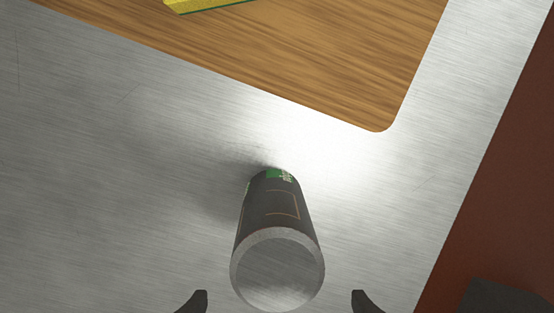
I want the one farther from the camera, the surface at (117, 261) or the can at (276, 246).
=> the surface at (117, 261)
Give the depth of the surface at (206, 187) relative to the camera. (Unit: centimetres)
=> 30.4 cm
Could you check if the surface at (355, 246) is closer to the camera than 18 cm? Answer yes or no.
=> no
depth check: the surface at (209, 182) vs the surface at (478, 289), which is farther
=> the surface at (478, 289)
